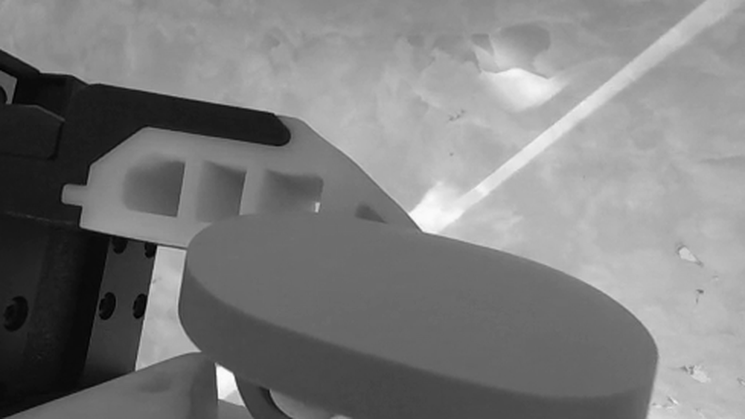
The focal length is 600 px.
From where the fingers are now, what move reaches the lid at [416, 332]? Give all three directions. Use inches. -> Right by 0.5 inches, then up by 1.1 inches, then back by 0.8 inches.
